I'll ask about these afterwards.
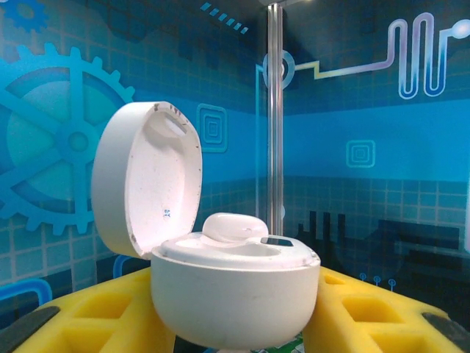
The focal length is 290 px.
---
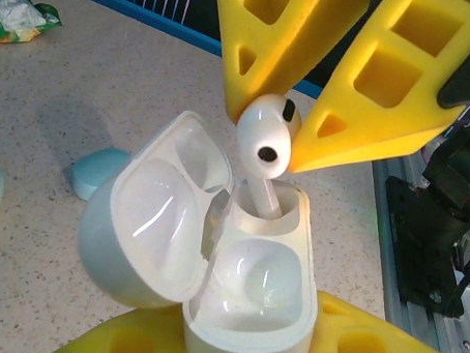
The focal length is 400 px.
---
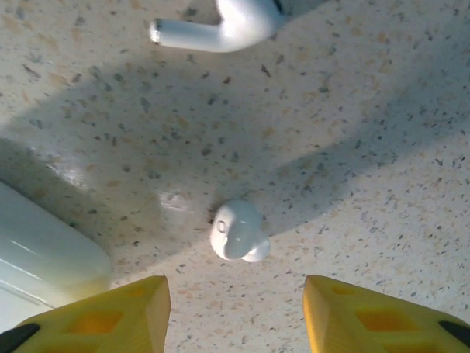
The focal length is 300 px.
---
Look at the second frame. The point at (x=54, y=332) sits 27.0cm from the camera.
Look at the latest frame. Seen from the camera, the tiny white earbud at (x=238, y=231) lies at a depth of 10.1cm.
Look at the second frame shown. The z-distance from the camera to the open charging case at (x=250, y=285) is 7.1cm.
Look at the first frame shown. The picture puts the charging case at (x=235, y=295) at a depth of 5.8cm.
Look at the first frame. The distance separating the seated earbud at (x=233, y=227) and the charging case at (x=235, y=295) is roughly 3.4cm.
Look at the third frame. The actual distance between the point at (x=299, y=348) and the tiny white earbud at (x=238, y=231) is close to 10.0cm.
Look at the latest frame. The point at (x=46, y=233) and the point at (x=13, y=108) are 3.5cm apart.
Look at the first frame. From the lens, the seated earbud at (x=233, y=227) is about 9.1cm away.
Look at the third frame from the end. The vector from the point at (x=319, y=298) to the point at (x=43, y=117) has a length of 46.4cm.
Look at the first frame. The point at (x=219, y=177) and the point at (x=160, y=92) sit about 25.8cm from each other.
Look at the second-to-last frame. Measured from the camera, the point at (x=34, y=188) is 34.9cm away.
